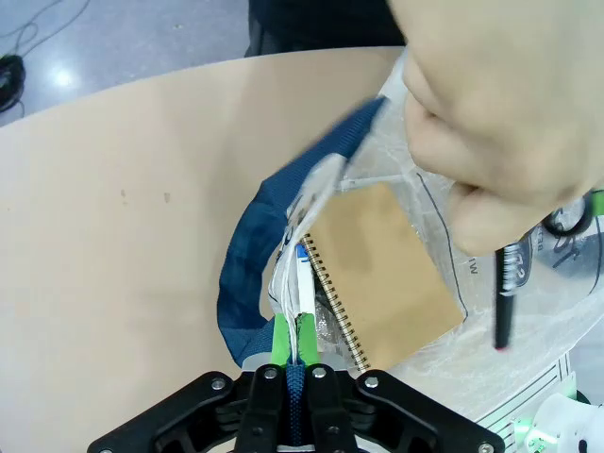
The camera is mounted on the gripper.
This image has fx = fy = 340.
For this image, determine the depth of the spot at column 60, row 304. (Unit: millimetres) 320 mm.
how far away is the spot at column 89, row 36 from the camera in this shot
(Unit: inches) It's roughly 53.0 in from the lens.
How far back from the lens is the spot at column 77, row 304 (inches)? 12.8 in from the camera.
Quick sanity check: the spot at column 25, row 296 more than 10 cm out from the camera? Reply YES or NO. YES
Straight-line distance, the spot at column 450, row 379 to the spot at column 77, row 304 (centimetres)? It's about 47.5 cm.
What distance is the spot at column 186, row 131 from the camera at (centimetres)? I'd say 39.0 cm.
